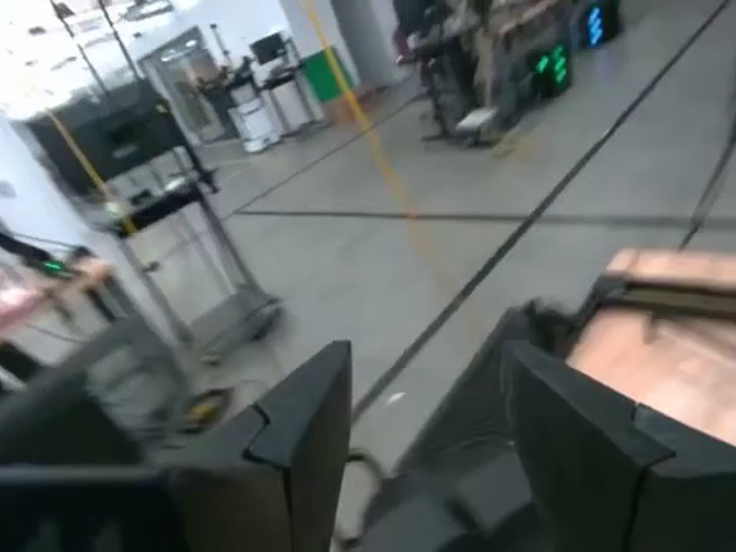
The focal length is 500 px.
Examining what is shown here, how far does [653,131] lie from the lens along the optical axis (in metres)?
3.36

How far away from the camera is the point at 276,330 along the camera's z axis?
2901 mm

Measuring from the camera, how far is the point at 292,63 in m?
6.65

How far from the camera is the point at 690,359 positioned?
0.56m

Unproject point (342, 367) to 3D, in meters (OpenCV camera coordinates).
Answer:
(-0.005, 0.017, 0.092)

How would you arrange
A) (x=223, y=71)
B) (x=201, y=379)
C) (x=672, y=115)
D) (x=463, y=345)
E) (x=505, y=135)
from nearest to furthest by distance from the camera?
(x=463, y=345), (x=201, y=379), (x=672, y=115), (x=505, y=135), (x=223, y=71)

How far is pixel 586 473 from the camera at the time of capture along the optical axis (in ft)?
0.23

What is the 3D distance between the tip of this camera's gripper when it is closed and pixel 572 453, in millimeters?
40

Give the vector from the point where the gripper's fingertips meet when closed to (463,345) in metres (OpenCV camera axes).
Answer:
(0.414, 0.291, 2.087)

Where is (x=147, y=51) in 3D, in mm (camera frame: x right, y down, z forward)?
(-2433, -2488, 5566)

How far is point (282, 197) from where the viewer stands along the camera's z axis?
5.07 metres

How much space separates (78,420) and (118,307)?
0.59m

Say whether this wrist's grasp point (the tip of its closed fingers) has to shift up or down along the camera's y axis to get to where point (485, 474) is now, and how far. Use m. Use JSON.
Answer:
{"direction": "down", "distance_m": 0.151}

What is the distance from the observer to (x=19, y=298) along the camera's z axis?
2.21 metres

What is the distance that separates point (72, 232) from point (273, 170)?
3.38 m

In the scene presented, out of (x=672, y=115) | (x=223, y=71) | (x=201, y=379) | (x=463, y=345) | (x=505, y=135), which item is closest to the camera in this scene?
(x=463, y=345)

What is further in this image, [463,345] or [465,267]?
[465,267]

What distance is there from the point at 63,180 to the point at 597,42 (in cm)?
537.1

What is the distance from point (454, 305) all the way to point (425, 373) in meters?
0.47

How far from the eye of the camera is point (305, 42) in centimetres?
664.0

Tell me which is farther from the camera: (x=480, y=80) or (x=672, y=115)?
(x=480, y=80)

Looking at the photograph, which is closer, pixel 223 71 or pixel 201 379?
pixel 201 379

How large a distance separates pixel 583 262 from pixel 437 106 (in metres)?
2.69

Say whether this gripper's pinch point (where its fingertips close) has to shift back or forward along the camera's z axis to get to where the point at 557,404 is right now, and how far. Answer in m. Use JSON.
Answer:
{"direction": "back", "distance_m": 0.031}

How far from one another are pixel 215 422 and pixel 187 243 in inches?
90.02

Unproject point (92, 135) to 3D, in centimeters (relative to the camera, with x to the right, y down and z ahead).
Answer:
(-127.9, -65.3, 234.5)

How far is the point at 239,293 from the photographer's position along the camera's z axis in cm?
321.0
